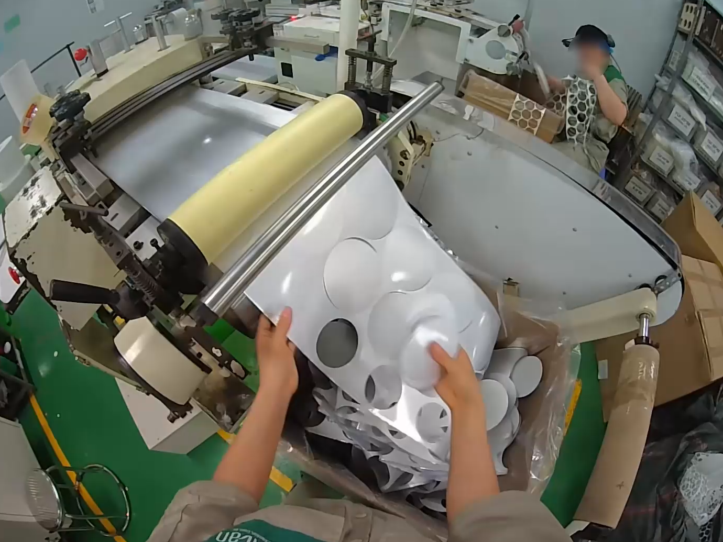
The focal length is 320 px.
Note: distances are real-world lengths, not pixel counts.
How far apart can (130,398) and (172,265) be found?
1.029m

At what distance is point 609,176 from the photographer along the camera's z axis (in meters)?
1.894

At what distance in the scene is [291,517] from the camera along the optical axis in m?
0.242

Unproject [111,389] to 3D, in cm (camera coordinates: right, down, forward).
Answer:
(-148.3, 71.1, 140.8)

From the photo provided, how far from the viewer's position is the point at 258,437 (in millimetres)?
347

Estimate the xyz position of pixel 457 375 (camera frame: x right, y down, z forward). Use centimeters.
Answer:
(14.2, 15.1, 44.3)

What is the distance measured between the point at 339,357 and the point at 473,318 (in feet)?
1.108

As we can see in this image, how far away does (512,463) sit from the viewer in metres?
0.610

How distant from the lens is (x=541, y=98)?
1.519m

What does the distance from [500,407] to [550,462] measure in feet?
0.603

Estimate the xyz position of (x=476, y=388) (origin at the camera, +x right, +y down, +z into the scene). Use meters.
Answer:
(0.169, 0.170, 0.428)

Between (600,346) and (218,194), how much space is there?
6.282ft

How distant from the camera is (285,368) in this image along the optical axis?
40.3 cm

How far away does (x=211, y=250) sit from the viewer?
0.370 m

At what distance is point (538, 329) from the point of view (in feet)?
2.369

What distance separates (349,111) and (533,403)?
0.788 m

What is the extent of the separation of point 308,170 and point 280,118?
0.259 meters

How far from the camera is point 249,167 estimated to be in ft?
1.284
